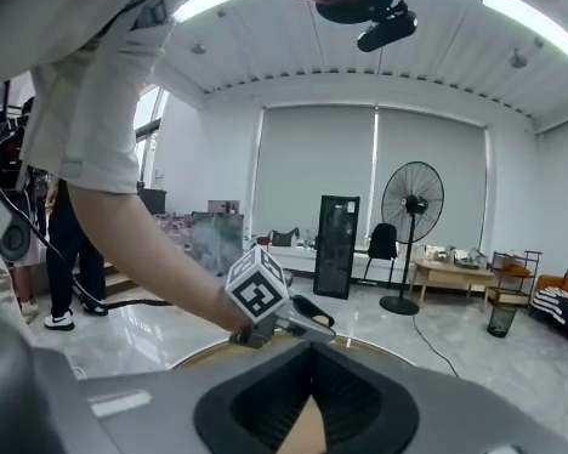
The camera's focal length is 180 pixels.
The spot at [214, 115] — depth in metres? 3.0 metres.
What's the depth of the spot at [348, 174] in this frame in metres? 2.4 metres.
nearer the camera? the spot at [305, 92] or the spot at [187, 345] The spot at [187, 345].
